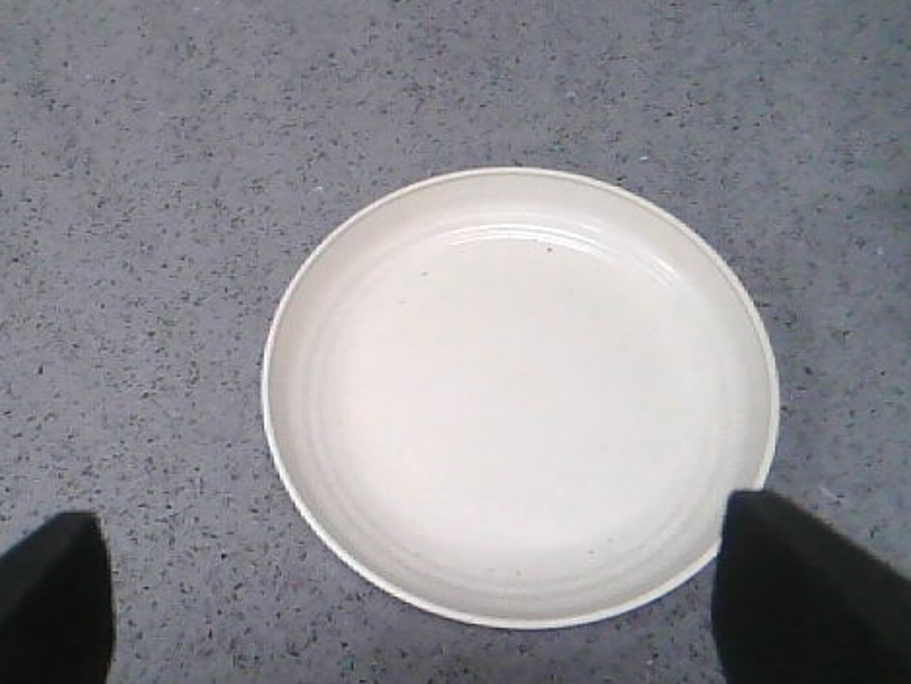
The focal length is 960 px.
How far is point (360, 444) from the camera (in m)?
0.38
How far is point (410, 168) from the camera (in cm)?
46.0
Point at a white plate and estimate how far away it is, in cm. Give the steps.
Location: (521, 391)
Endpoints: (265, 398), (777, 398)
Size in pixels = 777 - 265 = 512 px
Physical size ≈ 19.3 cm
Distance from the camera = focal length × physical size / size in pixels = 960 × 19.3 / 512 = 36.2 cm
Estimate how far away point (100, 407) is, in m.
0.40
